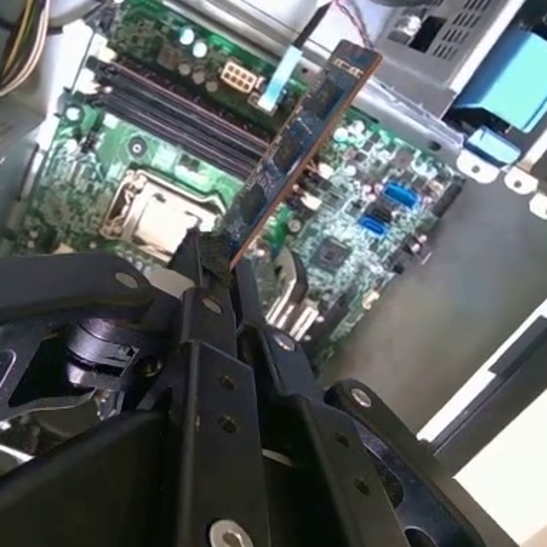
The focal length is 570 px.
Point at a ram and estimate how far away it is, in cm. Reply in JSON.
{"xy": [299, 146], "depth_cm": 14.2}
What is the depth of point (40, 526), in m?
0.06
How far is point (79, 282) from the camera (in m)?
0.10
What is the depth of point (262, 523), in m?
0.07
